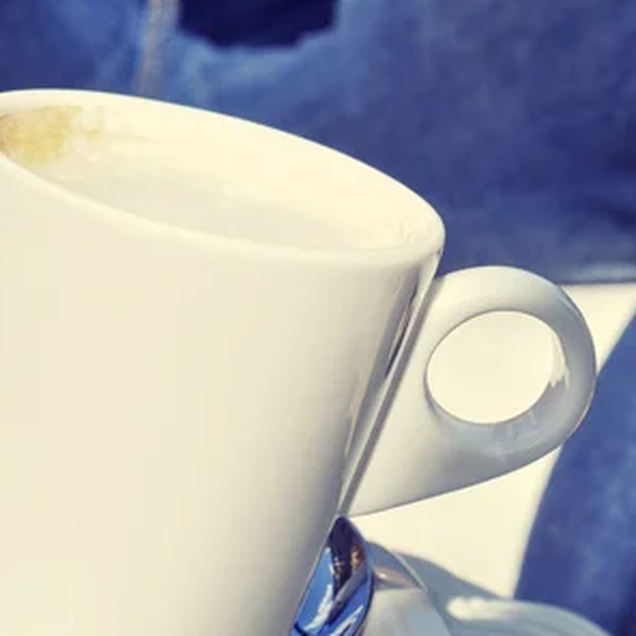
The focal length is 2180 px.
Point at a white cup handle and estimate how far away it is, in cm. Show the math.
Position in the image: (450, 439)
Edges: (366, 514), (566, 295)
Span in pixels = √((566 - 366)² + (514 - 295)²) = 297 px
Physical span ≈ 4.8 cm
Depth = focal length × physical span / span in pixels = 2180 × 4.8 / 297 = 35.2 cm
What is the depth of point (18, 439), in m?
0.34
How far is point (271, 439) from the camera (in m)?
0.34
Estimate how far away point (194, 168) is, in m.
0.36
